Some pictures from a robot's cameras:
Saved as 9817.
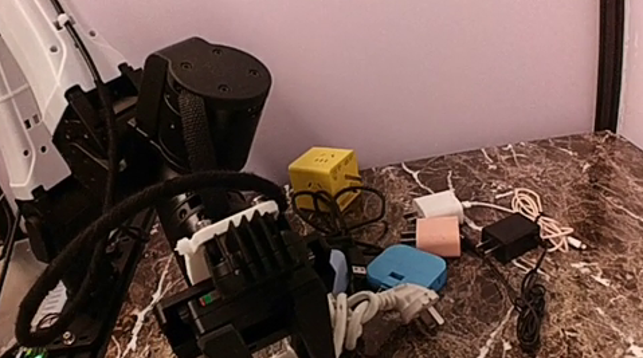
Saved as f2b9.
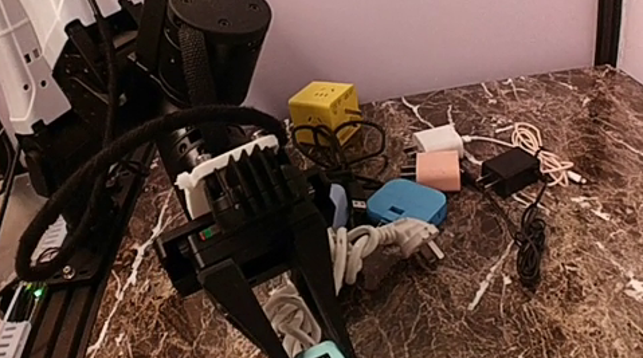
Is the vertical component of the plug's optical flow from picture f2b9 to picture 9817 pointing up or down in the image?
down
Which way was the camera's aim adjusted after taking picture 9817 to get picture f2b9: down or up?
down
